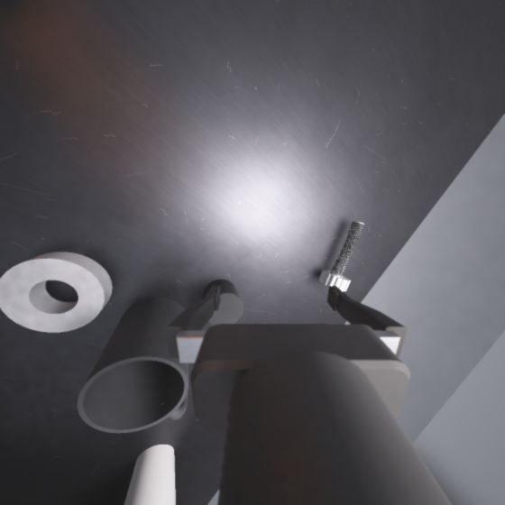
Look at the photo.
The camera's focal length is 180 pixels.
### Does the ray from the fingers go within 1 inch of the cylinder?
(a) No
(b) Yes
(a) No

### Give the lateral move that would center the gripper on the roll of tape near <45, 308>.
(a) right: 8 inches
(b) left: 8 inches
(b) left: 8 inches

### Would lining up on the mug near <137, 381> mean heading right?
(a) No
(b) Yes
(a) No

### what's the forward distance to the cylinder from the fingertips along the gripper's pointing direction
Roughly is fine.
1 inch

### How big a vertical shift, in the tool frame, aims the gripper at the mug near <137, 381>?
(a) up: 4 inches
(b) down: 4 inches
(b) down: 4 inches

### Shift needed to aim at the bolt, excluding any forward motion?
(a) right: 4 inches / up: 0 inches
(b) left: 4 inches / up: 0 inches
(a) right: 4 inches / up: 0 inches

